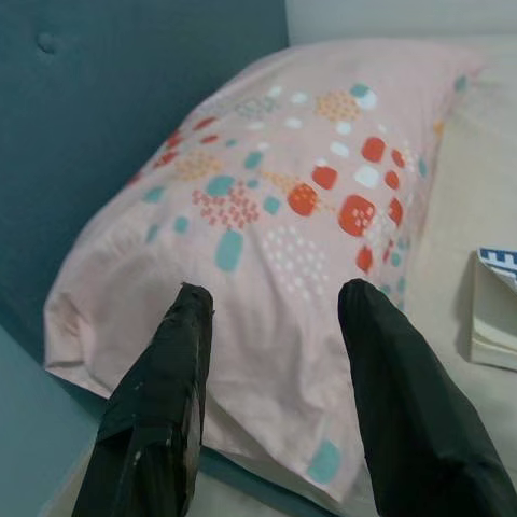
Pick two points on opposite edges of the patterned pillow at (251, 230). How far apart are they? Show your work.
Actual size ≈ 29.6 cm
Endpoints: (123, 192), (403, 275)
Size in pixels = √((403 - 123)² + (275 - 192)²) = 292 px
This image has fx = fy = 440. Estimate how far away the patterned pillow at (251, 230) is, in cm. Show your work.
Depth = focal length · actual size / size in pixels = 440 · 29.6 / 292 = 44.6 cm
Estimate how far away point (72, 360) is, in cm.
47.9
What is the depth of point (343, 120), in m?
0.48
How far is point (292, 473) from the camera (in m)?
0.35
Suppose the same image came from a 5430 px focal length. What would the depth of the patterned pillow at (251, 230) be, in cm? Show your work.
Depth = focal length · actual size / size in pixels = 5430 · 29.6 / 292 = 550.4 cm
